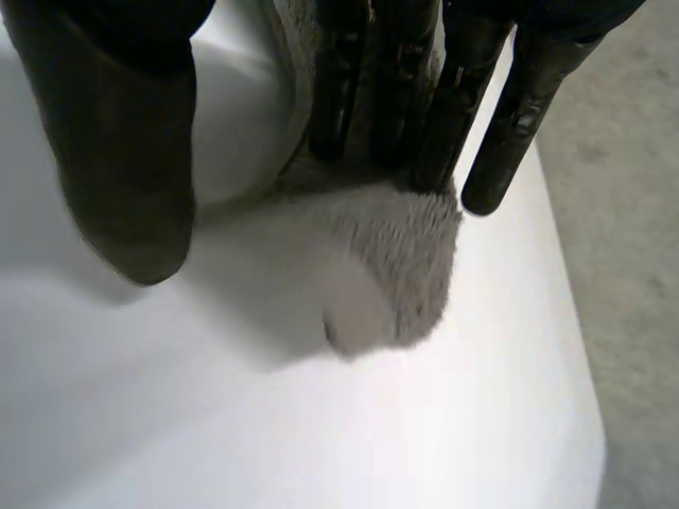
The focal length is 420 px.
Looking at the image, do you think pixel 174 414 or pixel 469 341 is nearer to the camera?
pixel 174 414

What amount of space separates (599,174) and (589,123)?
0.077 m

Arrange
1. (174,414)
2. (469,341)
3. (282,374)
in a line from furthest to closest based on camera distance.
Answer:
(469,341) > (282,374) > (174,414)

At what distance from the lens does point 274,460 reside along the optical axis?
0.149 metres

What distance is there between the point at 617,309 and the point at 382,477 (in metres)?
0.582

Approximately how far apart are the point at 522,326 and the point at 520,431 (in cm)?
10.0

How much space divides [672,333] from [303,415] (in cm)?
64.1

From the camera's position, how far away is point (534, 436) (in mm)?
365

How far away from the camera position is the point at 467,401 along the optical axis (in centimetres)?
27.3

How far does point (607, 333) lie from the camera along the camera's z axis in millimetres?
628

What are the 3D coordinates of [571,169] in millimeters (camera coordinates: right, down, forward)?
(359, -125, 633)

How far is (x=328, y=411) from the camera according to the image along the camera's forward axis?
0.566 feet

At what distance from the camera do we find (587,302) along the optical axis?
0.640m

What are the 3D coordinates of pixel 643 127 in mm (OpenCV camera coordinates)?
(426, -171, 573)

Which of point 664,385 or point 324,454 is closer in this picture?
point 324,454

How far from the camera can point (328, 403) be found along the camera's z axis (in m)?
0.173

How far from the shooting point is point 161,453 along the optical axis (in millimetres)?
121
